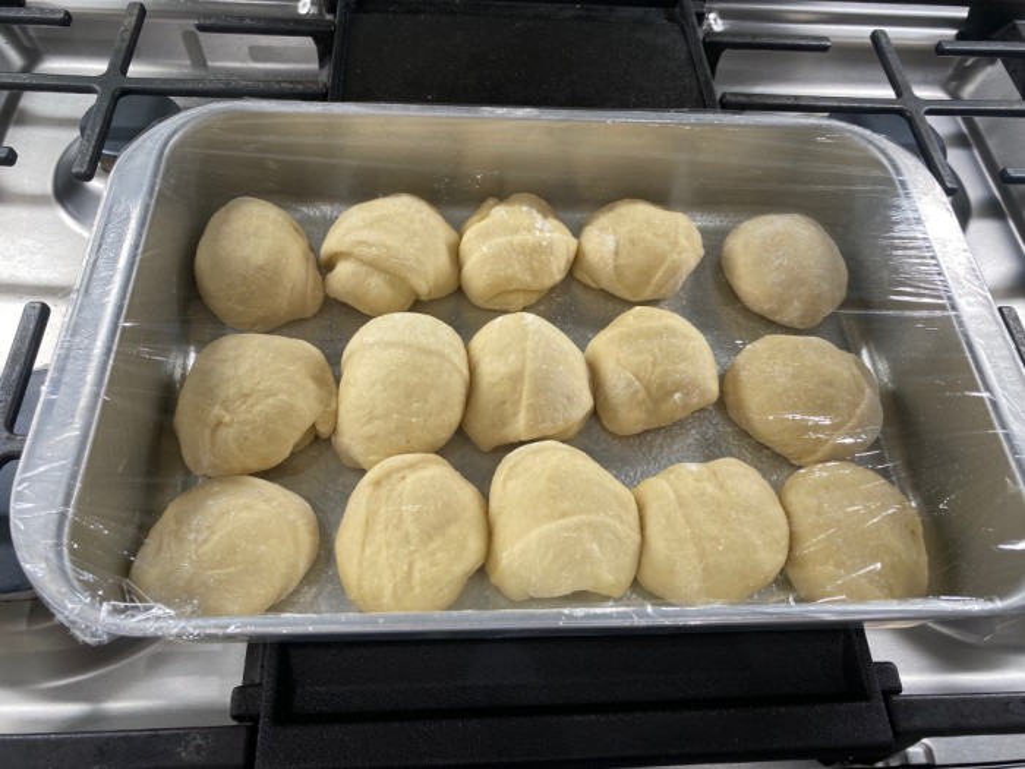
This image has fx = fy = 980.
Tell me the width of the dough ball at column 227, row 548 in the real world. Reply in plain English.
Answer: I'd put it at 52 millimeters.
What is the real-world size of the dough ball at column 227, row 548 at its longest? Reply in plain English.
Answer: Looks like 73 millimeters.
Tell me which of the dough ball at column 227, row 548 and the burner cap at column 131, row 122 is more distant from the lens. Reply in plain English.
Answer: The burner cap is further away.
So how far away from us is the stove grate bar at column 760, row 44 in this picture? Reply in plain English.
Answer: 484 millimeters or so.
